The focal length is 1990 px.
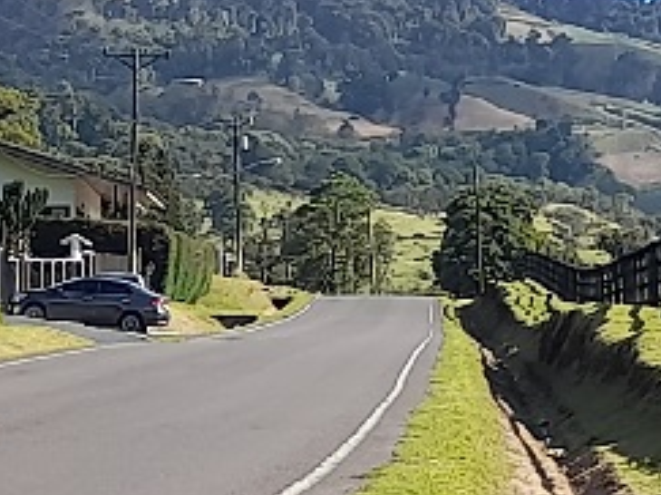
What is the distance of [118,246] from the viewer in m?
78.7

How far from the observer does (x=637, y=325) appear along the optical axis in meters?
28.9

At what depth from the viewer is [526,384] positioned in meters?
34.1

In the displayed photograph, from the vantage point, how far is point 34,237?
252 ft

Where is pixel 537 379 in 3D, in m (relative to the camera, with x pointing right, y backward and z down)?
(3.48, -33.88, 2.22)

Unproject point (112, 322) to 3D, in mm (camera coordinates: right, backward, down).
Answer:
(-6130, -55969, 2109)

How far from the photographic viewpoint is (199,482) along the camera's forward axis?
15.9m

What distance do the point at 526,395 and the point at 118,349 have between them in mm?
11536

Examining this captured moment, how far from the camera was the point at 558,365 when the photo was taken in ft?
107

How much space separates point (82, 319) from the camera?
185 feet

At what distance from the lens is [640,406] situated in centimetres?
2150

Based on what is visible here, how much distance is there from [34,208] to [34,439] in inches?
2267

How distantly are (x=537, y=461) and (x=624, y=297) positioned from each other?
2312 cm

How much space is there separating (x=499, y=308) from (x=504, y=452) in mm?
42367

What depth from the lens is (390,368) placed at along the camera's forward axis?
34851 millimetres

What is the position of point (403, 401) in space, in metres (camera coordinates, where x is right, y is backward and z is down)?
(0.95, -26.07, 2.00)
